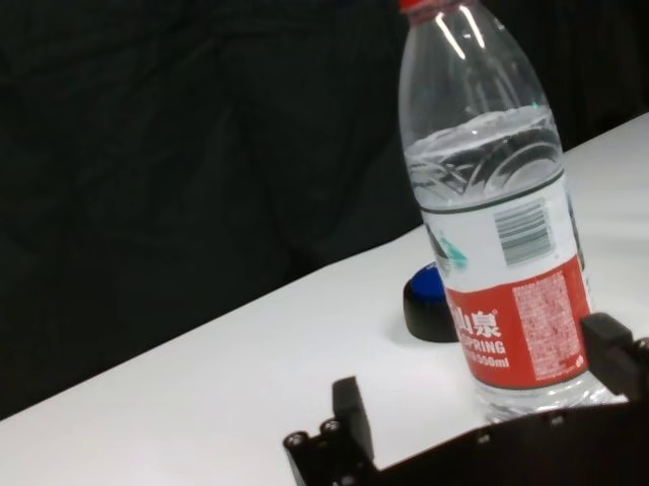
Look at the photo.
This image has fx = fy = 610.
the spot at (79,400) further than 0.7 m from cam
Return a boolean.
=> false
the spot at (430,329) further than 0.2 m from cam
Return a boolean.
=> true
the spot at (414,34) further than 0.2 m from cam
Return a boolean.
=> true
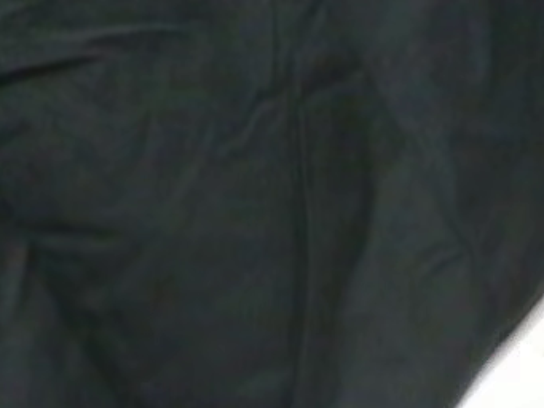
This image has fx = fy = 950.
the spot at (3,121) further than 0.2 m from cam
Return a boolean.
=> true
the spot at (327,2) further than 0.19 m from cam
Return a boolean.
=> true
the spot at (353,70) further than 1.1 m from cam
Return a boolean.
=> false
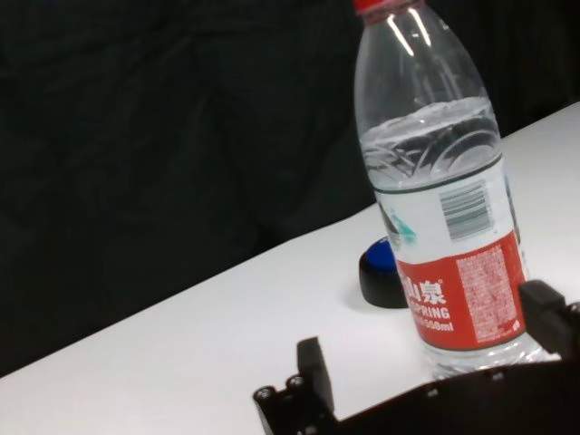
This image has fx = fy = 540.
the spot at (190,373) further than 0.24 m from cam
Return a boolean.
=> true
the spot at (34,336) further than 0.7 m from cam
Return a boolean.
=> false
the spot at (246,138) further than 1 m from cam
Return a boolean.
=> false
